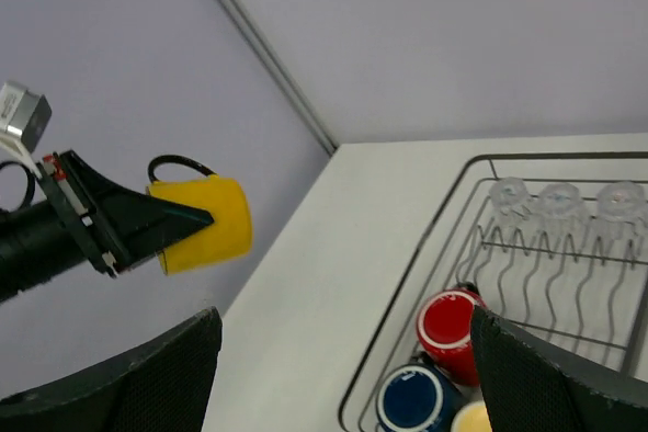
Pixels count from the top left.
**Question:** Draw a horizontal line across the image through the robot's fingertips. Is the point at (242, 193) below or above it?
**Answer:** above

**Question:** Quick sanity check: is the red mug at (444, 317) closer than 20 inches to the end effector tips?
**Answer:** yes

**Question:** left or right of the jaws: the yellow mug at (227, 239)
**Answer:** left

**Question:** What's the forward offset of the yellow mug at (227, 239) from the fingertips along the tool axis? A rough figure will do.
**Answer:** roughly 7 inches

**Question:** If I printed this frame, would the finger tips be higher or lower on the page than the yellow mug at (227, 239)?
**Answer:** lower

